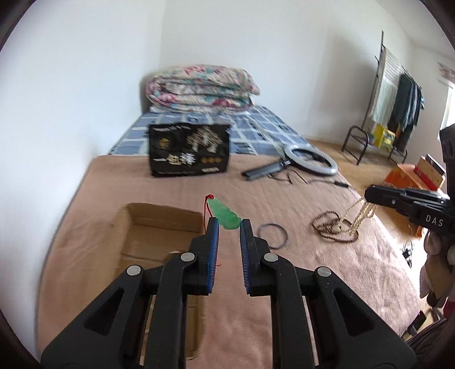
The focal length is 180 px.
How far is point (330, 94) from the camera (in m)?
1.555
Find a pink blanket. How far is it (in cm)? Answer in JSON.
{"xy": [360, 274], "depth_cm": 27.4}
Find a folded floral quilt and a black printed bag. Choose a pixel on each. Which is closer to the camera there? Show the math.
Folded floral quilt: at (199, 88), depth ≈ 98.4 cm
Black printed bag: at (189, 149), depth ≈ 46.5 cm
Depths: 46.5 < 98.4
Answer: black printed bag
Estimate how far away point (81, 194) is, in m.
0.356
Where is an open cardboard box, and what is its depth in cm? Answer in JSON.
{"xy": [159, 224], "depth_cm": 32.8}
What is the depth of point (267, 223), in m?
0.393
